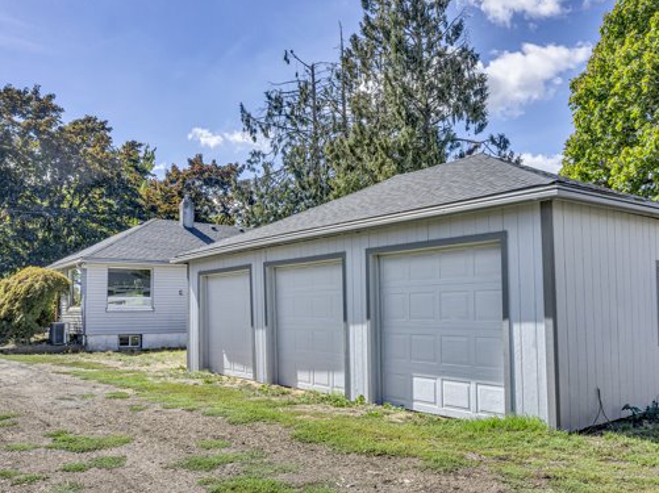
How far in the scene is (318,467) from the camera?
4.61 metres

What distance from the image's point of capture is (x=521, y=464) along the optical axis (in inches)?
179

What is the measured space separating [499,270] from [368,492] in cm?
336

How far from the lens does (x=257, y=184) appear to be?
963 inches

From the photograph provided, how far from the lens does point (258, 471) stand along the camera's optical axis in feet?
14.7

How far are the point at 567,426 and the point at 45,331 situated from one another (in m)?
19.4

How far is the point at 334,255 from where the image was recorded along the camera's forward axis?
8469 millimetres

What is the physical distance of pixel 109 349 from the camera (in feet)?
56.4

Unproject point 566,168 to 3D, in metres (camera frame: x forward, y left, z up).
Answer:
(18.51, -8.36, 2.73)

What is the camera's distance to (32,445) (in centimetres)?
542

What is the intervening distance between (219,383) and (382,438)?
530 cm

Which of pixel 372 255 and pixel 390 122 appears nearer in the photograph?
pixel 372 255

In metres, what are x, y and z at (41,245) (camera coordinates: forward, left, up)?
(28.86, 15.71, 0.06)

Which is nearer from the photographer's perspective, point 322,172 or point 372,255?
point 372,255

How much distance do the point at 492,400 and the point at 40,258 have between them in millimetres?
28568

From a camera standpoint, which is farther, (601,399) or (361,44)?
(361,44)

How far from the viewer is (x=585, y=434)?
5.65 m

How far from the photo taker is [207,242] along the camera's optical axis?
2099 cm

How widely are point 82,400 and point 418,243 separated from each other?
18.6ft

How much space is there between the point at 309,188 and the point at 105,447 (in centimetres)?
1797

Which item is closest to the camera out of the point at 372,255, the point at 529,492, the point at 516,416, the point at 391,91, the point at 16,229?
the point at 529,492

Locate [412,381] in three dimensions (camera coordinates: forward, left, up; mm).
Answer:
(7251, -1162, -1898)

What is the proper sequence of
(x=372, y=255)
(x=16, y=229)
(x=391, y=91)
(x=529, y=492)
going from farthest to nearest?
(x=16, y=229) → (x=391, y=91) → (x=372, y=255) → (x=529, y=492)
